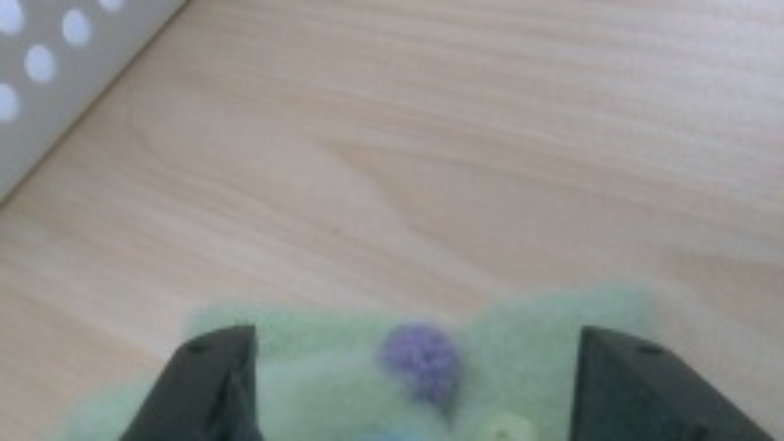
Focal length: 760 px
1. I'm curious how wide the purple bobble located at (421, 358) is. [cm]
1.3 cm.
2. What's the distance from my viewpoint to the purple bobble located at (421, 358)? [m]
0.131 m.
